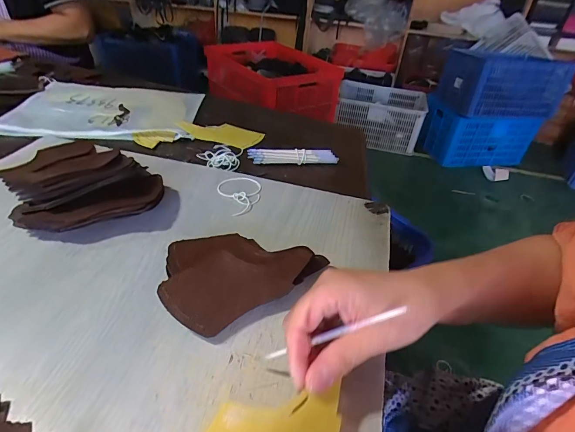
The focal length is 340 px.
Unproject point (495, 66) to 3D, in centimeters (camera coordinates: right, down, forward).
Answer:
(123.2, -88.4, 202.5)

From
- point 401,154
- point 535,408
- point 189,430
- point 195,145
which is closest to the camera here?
point 535,408

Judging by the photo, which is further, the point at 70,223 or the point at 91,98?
the point at 91,98

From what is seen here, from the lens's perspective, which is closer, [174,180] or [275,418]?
[275,418]

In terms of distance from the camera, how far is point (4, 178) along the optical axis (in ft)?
1.523

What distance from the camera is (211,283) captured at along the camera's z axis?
1.046ft

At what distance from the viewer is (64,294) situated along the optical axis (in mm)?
326

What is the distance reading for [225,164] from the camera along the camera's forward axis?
54.6cm

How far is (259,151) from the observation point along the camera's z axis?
1.823ft

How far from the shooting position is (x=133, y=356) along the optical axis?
28.3 cm

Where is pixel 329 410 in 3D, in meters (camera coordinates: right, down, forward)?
(0.029, 0.134, 0.236)

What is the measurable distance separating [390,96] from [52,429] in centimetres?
277.7

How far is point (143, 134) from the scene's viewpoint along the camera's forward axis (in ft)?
1.975

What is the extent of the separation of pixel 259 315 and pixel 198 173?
27.4cm

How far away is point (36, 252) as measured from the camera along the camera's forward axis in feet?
1.201

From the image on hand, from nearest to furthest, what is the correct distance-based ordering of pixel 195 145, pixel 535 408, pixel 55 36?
pixel 535 408
pixel 195 145
pixel 55 36

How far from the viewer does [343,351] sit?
239 millimetres

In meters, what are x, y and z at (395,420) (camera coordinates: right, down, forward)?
(0.136, 0.258, 0.432)

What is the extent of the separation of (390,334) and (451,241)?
177.1 cm

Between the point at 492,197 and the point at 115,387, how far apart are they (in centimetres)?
221.4

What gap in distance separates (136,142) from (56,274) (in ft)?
1.011

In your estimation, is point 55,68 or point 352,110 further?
point 352,110

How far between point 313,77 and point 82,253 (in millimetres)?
1711
